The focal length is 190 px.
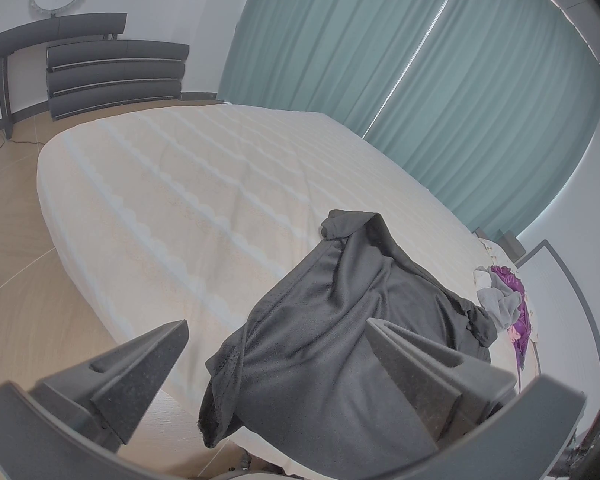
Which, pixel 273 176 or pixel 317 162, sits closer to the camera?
pixel 273 176

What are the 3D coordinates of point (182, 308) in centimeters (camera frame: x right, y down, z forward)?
(-10.3, 6.3, 14.7)

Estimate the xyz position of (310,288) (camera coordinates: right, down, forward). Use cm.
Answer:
(1.2, 5.5, 21.8)

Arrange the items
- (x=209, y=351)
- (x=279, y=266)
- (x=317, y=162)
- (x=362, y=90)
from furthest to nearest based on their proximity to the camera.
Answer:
(x=362, y=90) > (x=317, y=162) > (x=279, y=266) > (x=209, y=351)

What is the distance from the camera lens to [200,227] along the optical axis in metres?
0.204

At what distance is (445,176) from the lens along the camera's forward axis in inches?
52.26

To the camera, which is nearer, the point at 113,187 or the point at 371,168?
the point at 113,187

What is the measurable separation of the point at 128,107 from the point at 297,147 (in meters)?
1.603

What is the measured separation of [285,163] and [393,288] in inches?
12.71

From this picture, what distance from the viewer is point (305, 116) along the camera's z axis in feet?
2.922

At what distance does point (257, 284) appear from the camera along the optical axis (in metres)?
0.199

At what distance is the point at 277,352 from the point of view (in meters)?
0.154

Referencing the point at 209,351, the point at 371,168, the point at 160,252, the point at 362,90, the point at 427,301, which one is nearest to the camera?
the point at 209,351

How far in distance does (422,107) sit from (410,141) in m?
0.286

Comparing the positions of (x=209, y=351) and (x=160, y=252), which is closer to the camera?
(x=209, y=351)

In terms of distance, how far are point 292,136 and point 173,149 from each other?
1.249 feet

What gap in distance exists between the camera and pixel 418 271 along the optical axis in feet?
1.150

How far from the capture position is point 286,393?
0.134 metres

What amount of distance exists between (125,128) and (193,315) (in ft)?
1.188

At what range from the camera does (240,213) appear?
24.8 cm

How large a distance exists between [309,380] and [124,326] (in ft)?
0.549

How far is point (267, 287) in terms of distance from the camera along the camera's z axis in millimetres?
203

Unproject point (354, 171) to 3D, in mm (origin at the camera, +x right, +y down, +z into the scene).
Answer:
(176, -214, 582)
